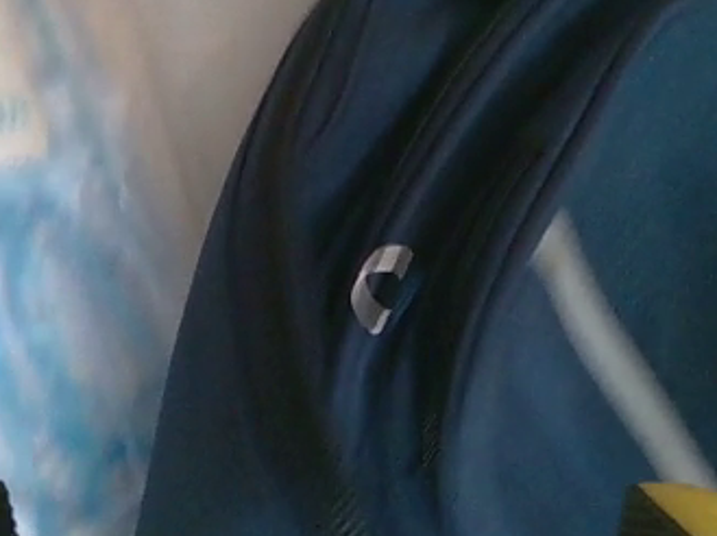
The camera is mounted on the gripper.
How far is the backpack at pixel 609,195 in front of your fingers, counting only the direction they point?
roughly 3.8 inches
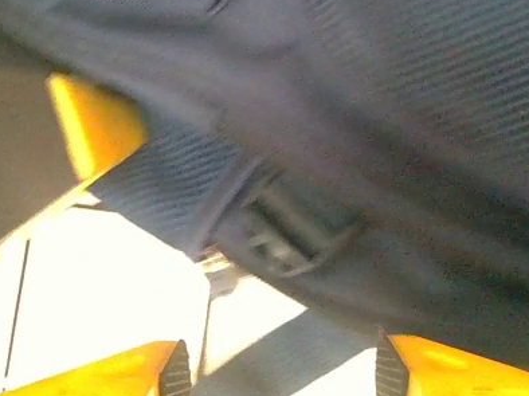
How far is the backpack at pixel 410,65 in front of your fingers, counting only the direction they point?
roughly 1.9 inches
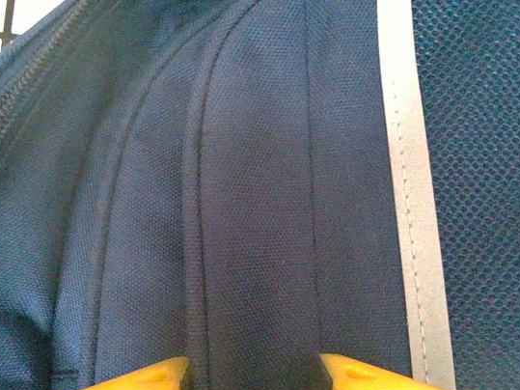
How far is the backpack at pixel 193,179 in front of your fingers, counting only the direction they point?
roughly 0.9 inches
